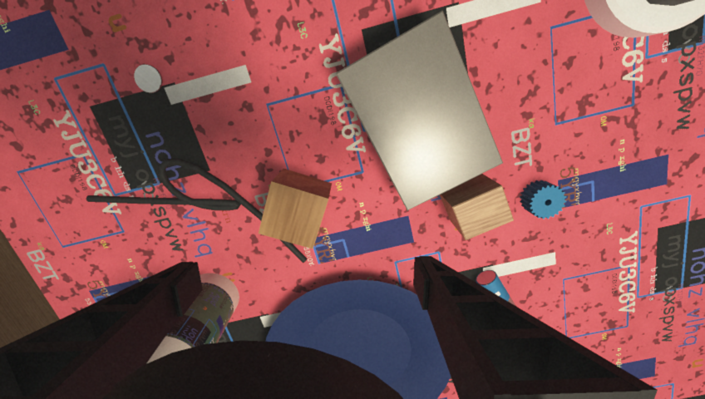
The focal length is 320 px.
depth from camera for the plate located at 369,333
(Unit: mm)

299

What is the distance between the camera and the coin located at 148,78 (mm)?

229

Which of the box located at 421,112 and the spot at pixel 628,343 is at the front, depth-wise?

box located at 421,112

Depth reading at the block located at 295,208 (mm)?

220

